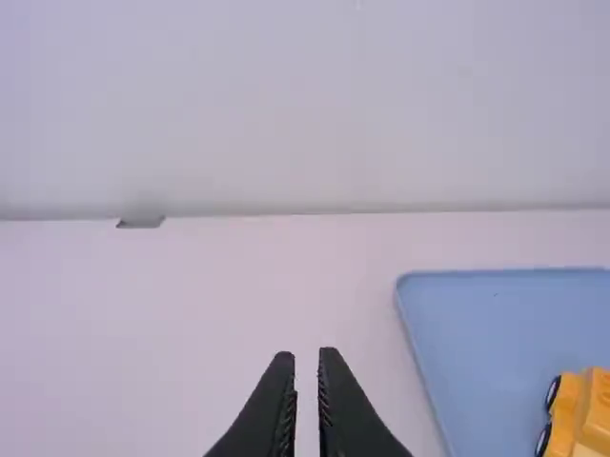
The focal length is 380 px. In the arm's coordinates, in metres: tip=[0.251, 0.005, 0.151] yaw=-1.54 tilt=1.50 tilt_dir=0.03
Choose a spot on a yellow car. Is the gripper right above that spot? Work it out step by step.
Yellow car: at (579, 414)
Spot straight below the gripper: below the picture
Offset right in the picture ≈ 0.183 m
Offset up in the picture ≈ 0.092 m
Picture right, in the arm's axes = (cos(yaw), sin(yaw)) = (cos(-1.54), sin(-1.54)) = (0.031, -1.000)
Picture up, in the arm's axes = (-sin(yaw), cos(yaw)) = (1.000, 0.031)
Move = offset right * picture right + offset up * picture up = 0.183 * (0.031, -1.000) + 0.092 * (1.000, 0.031) = (0.098, -0.180) m
New position = tip + move = (0.251, 0.005) + (0.098, -0.180) = (0.349, -0.175) m
Length of the move = sqrt(0.098^2 + (-0.180)^2) = 0.205 m
Lined up (within 0.02 m)? 0.205 >= 0.02, so no
